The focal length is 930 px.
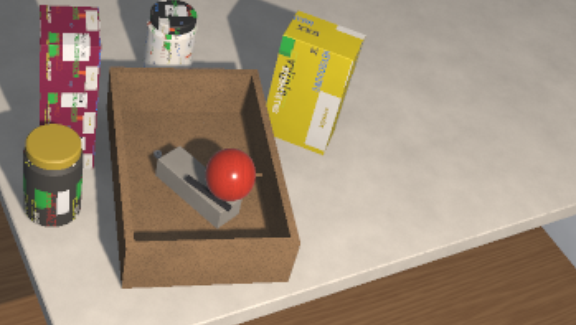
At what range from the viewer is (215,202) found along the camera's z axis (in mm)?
1137

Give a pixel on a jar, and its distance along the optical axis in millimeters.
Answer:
(51, 175), 1040 millimeters

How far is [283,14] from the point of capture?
148.8cm

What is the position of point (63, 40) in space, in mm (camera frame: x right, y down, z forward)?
(-252, -137, 1036)

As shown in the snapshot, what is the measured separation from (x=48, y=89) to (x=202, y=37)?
0.381 meters

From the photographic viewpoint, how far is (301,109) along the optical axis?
124.2 centimetres

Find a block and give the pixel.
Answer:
[175,177]

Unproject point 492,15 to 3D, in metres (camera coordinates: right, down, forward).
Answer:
(0.350, -0.252, 1.597)

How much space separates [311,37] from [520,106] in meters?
0.429

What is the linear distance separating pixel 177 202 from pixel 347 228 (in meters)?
0.221

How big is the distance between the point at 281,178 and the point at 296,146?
15.9cm

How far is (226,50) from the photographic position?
140.0 cm

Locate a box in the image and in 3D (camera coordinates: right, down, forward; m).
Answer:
(312,80), at (0.032, -0.107, 1.202)

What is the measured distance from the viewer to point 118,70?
121.3 cm

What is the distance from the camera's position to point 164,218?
3.775 feet

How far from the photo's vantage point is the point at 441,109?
1400 millimetres

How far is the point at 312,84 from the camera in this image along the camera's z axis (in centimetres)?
120.7
